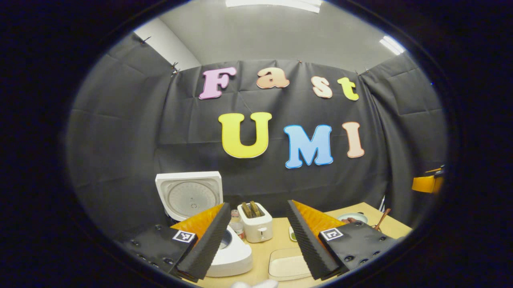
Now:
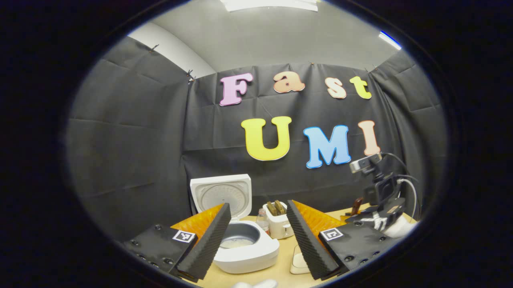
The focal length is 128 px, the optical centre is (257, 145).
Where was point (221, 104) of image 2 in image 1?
[200, 97]
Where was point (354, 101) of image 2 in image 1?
[340, 101]
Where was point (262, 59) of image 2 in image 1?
[251, 55]
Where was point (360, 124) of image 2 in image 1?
[344, 125]
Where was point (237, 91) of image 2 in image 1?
[218, 84]
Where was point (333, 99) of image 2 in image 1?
[318, 98]
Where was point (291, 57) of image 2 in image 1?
[281, 55]
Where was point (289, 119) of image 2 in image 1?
[269, 115]
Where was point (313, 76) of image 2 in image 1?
[300, 74]
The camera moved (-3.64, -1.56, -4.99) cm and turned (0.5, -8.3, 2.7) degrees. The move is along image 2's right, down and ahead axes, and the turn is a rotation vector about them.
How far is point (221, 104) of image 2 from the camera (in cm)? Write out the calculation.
In image 1: (200, 97)
Lens distortion: too large to triangulate
Depth by eye ~ 98.3 cm
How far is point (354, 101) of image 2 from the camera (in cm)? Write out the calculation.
In image 1: (340, 101)
Lens distortion: too large to triangulate
Depth by eye ~ 82.2 cm
